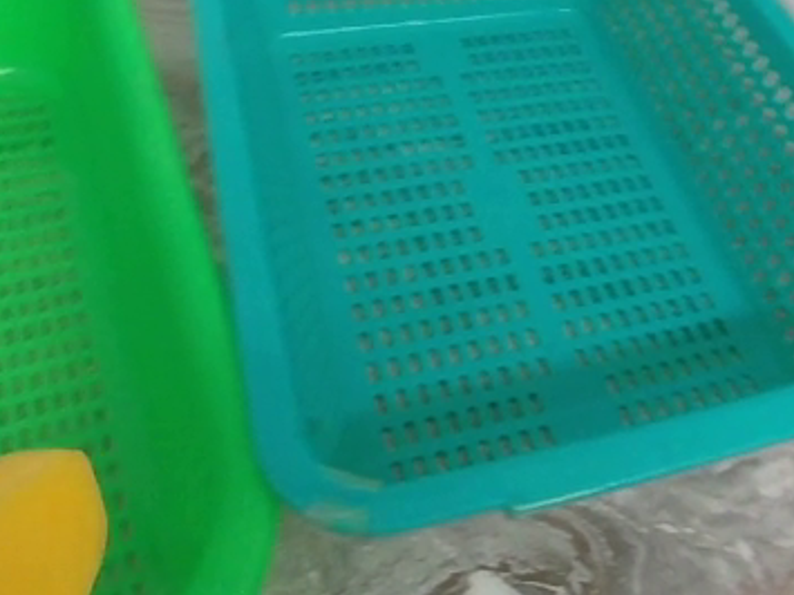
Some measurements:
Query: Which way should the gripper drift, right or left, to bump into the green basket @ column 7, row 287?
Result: Left.
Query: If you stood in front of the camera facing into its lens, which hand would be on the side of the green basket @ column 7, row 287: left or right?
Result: Right.
